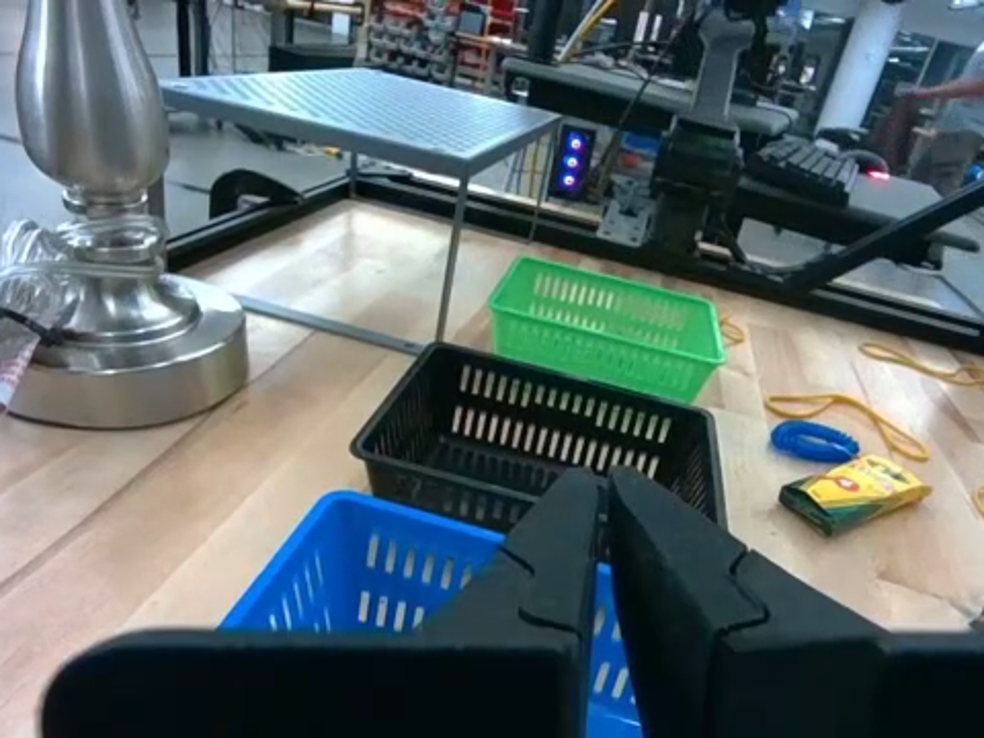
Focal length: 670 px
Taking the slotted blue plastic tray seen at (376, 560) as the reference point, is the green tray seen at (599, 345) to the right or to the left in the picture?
Right.
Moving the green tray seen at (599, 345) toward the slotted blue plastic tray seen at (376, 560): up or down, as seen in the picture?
Down.
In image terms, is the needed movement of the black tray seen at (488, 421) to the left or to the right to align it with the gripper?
Right.
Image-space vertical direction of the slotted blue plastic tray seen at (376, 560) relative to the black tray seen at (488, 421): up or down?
Down.
